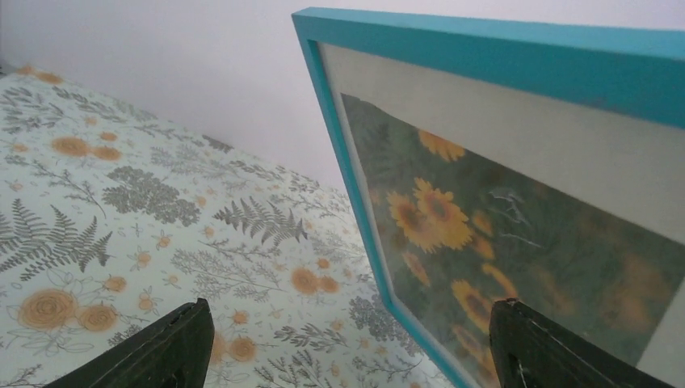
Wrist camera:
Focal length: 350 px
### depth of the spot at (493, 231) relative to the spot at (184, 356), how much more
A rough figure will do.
Around 141 mm, I think.

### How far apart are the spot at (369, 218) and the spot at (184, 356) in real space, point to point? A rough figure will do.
Roughly 313 mm in a straight line.

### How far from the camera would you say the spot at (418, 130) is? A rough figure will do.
The depth is 233 mm.

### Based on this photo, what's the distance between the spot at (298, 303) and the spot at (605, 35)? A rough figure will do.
439 mm

